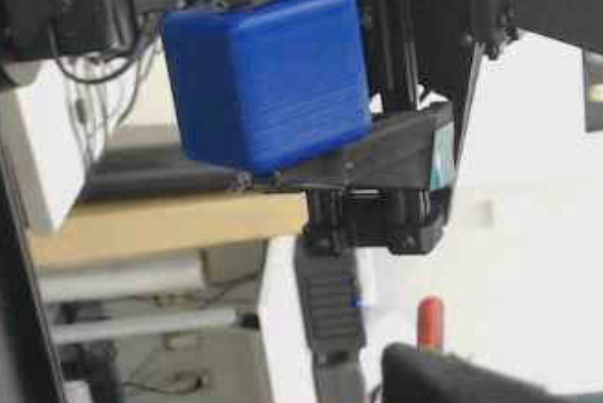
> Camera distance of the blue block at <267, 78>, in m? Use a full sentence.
The camera is separated from the blue block at <267, 78> by 0.294 m.
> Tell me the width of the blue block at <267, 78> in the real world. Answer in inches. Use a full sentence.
The blue block at <267, 78> is roughly 2.0 in across.
